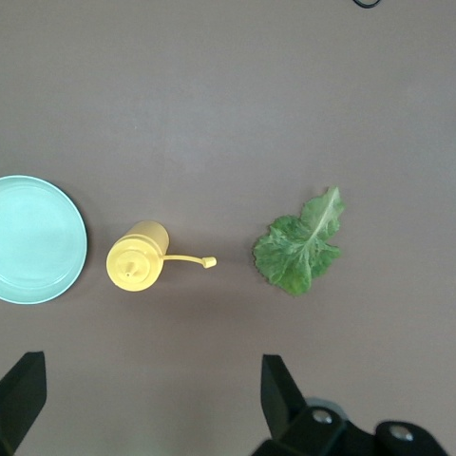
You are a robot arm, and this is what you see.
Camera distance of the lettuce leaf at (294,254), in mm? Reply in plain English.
From the viewpoint of this photo, the lettuce leaf at (294,254) is 556 millimeters away.
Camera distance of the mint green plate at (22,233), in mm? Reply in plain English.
From the viewpoint of this photo, the mint green plate at (22,233) is 570 millimeters away.
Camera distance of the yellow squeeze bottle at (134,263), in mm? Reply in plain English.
From the viewpoint of this photo, the yellow squeeze bottle at (134,263) is 402 millimeters away.
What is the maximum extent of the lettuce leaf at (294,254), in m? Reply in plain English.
The overall length of the lettuce leaf at (294,254) works out to 0.166 meters.
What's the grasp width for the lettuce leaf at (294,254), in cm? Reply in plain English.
The real-world width of the lettuce leaf at (294,254) is close to 10.3 centimeters.
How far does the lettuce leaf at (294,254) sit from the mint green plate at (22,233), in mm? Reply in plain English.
distance from the mint green plate at (22,233) to the lettuce leaf at (294,254) is roughly 421 millimeters
